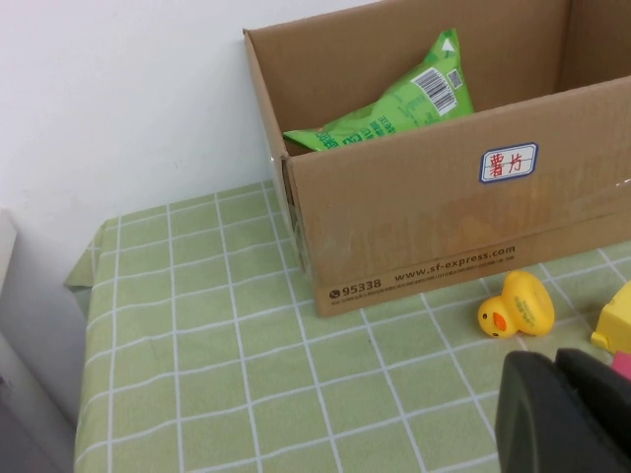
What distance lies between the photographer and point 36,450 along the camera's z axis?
757 mm

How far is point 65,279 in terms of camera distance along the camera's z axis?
67.0 centimetres

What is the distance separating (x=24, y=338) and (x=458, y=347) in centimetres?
53.2

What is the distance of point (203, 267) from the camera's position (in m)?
0.539

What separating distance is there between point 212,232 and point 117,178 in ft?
0.377

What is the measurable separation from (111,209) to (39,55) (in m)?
0.170

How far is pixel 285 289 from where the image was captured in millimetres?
504

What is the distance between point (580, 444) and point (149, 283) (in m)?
0.487

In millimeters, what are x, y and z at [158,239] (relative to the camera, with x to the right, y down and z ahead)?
(-150, -5, 580)

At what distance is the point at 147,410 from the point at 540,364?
1.223 feet

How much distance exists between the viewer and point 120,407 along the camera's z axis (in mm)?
432

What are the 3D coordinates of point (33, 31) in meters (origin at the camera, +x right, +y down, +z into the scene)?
(-0.230, -0.176, 0.494)

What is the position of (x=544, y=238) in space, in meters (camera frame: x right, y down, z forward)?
(0.180, -0.004, 0.464)

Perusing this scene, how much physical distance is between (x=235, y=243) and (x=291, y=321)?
0.119 metres

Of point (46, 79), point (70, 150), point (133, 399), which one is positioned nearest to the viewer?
point (133, 399)

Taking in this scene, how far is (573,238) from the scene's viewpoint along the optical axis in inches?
18.59

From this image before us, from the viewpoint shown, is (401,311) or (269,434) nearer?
(269,434)

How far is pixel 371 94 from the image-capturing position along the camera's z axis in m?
0.559

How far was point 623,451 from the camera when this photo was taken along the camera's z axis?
0.082 m

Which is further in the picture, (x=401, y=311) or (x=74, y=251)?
(x=74, y=251)

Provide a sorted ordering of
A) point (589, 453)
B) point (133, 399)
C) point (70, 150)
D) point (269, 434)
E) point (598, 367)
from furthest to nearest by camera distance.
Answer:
point (70, 150), point (133, 399), point (269, 434), point (598, 367), point (589, 453)

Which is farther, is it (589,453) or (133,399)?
(133,399)

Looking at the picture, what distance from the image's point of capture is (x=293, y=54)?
521 millimetres
